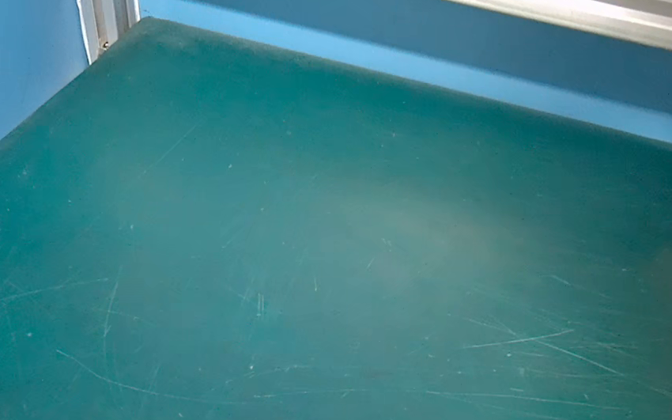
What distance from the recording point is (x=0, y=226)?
0.242 metres

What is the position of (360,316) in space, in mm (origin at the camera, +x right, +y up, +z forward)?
(11, -46, 236)

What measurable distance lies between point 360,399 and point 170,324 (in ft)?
0.278

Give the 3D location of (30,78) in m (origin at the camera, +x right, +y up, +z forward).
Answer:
(-0.208, 0.080, 0.369)

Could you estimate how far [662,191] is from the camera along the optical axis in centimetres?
35.4

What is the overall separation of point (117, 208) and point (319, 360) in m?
0.129

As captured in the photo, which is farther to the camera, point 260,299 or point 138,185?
point 138,185

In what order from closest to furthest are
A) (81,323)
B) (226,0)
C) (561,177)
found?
(81,323), (561,177), (226,0)

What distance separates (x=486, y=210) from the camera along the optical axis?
1.021 feet

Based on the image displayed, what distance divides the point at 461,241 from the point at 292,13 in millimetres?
211

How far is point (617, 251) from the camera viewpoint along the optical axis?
11.94 inches

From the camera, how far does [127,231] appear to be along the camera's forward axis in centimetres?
25.2

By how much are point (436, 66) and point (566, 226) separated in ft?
0.488

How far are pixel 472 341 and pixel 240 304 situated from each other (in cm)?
10.4

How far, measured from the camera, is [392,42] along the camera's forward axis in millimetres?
406

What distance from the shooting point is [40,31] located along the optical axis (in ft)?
1.228

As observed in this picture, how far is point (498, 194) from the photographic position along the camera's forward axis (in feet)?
1.067

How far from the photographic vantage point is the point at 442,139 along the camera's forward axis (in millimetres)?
360

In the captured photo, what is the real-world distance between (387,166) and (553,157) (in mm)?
113

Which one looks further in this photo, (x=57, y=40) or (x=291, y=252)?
(x=57, y=40)

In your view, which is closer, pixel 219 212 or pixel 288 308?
pixel 288 308

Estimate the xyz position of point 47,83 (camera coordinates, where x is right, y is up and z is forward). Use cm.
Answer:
(-20.4, 8.0, 38.4)

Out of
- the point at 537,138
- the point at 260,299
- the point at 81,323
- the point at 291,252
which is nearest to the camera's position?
the point at 81,323
